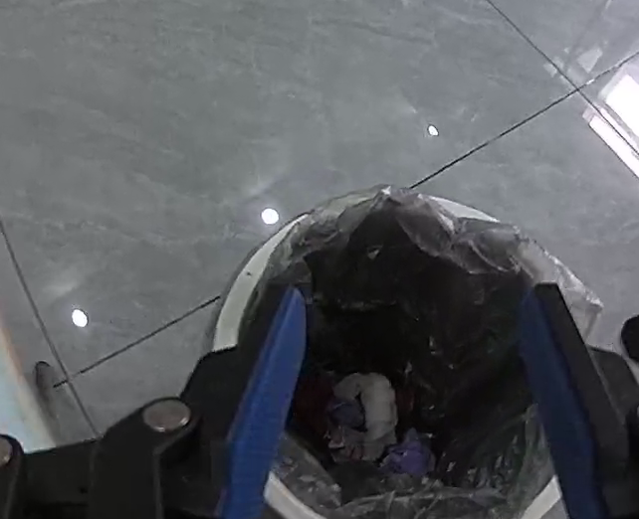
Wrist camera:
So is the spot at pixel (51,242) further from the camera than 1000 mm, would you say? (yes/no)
No
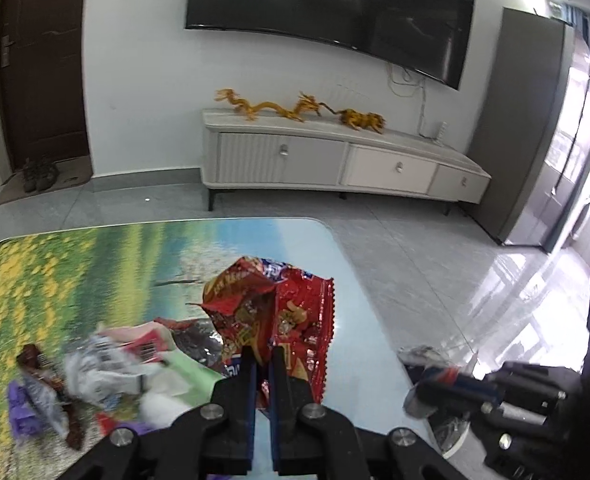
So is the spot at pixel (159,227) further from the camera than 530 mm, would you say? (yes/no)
No
